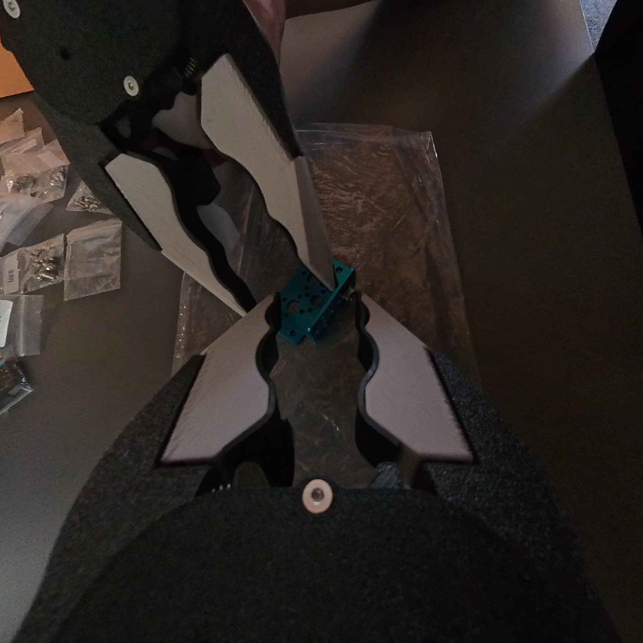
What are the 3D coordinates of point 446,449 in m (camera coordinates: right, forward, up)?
(0.030, 0.064, -0.030)

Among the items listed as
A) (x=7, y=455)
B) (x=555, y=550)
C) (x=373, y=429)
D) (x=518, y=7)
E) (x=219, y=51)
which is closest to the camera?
(x=555, y=550)

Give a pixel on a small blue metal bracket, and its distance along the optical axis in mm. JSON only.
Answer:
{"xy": [306, 309], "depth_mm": 163}

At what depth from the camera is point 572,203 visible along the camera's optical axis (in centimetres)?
16.9

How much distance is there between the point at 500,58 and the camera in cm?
20.9

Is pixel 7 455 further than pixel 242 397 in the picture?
Yes

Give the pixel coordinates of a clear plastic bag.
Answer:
(382, 209)

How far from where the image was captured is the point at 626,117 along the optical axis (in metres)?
0.17

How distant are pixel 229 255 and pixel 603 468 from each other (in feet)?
0.77

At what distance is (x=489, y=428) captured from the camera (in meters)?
0.07

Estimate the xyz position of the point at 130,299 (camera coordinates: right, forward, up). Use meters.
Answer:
(-0.128, 0.181, 0.015)

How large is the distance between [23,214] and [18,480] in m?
0.19

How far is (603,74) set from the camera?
0.626ft

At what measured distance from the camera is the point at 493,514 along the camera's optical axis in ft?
0.17

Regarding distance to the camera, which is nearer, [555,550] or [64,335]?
[555,550]

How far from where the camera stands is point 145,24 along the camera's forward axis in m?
0.09

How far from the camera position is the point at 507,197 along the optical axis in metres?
0.17

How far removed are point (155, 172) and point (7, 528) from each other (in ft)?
0.67

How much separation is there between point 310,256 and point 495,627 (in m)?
0.12
